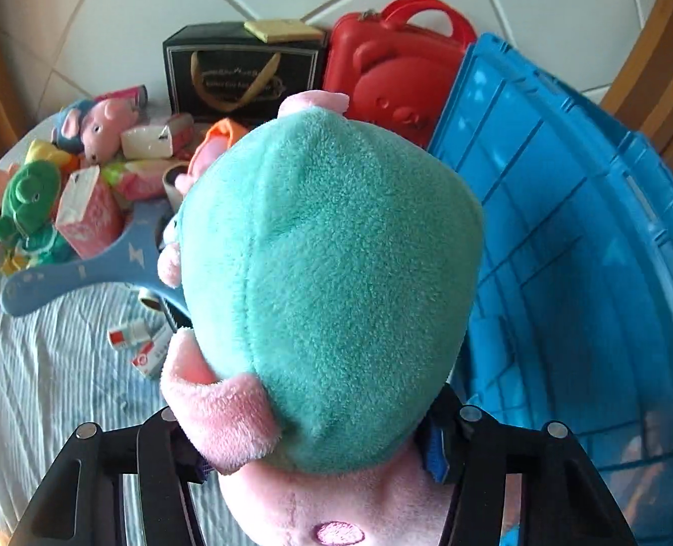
Going by depth from the camera, is the surface at 528,87 the nearer one relative to the surface at 427,125?
(A) No (B) Yes
B
Please verify whether the lens is less than 8 inches from the surface at 91,236.
(A) No (B) Yes
A
How far would I have to move to get from the surface at 399,229 to the surface at 235,153 in a straight line?
(A) 2 inches (B) 1 inch
A
The surface at 528,87 from the surface at 408,234, distance?
(A) 9 inches (B) 14 inches
A
how far apart the surface at 91,236 and the surface at 261,315
(A) 14 inches (B) 7 inches
A
Looking at this photo, what's the depth of the surface at 235,153?
(A) 6 inches (B) 3 inches (C) 2 inches (D) 11 inches
B
